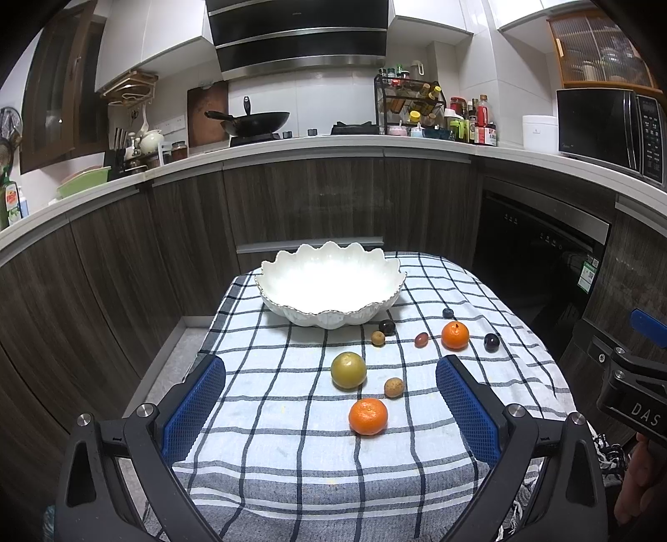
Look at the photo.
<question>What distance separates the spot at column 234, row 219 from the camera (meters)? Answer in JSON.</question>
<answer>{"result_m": 0.926}</answer>
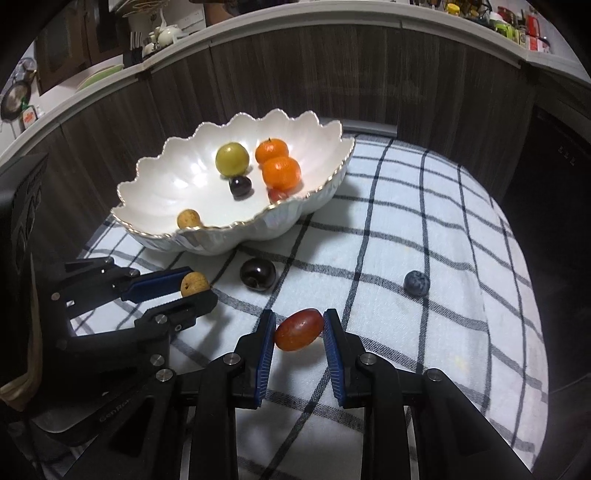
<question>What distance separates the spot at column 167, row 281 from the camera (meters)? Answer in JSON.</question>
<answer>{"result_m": 0.143}</answer>
